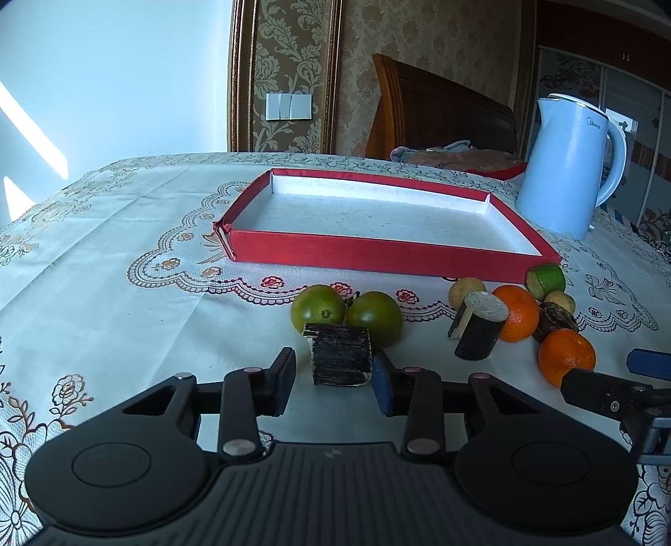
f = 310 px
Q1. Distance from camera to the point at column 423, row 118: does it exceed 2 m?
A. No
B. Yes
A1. A

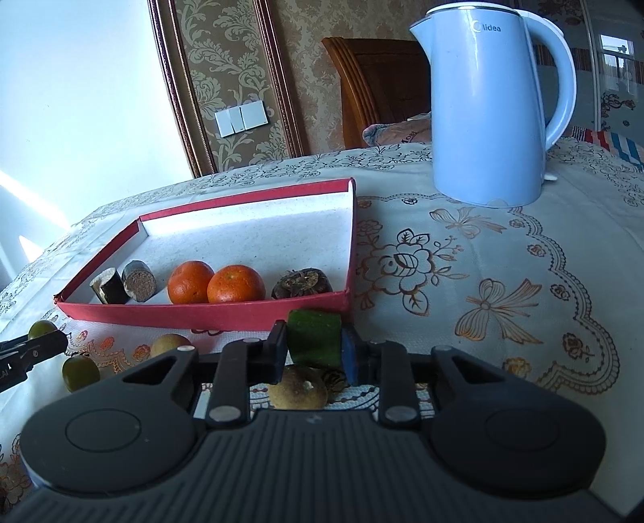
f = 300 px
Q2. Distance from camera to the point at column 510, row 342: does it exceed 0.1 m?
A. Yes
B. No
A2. A

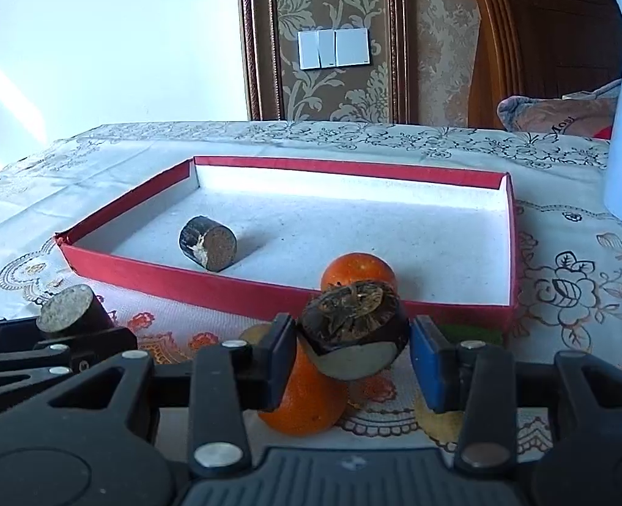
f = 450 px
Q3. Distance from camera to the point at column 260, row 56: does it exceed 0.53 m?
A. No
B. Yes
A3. B

